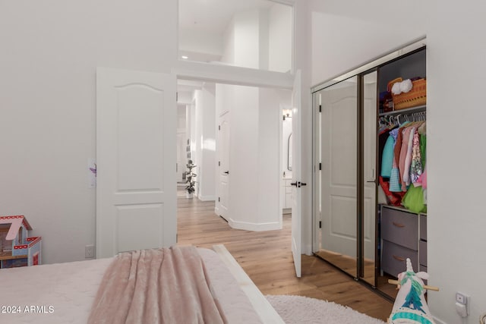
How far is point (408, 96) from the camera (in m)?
2.307
